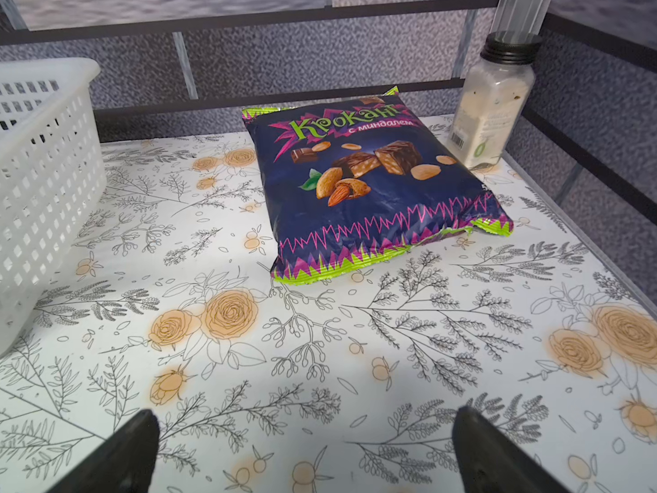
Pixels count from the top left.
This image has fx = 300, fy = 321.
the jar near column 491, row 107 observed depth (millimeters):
295
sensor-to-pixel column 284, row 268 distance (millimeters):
210
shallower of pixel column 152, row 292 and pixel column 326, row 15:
pixel column 152, row 292
